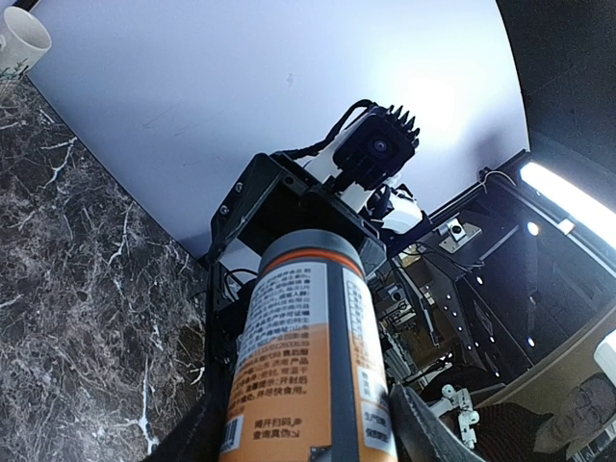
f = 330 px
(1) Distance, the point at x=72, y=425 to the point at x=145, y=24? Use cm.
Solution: 64.7 cm
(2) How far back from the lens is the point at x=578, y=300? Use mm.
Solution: 2936 mm
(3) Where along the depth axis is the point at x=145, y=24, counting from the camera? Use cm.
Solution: 49.5 cm
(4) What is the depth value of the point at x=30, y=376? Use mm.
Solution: 229 mm
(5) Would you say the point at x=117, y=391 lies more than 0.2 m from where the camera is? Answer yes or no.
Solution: Yes
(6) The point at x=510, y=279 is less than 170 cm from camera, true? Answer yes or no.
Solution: No
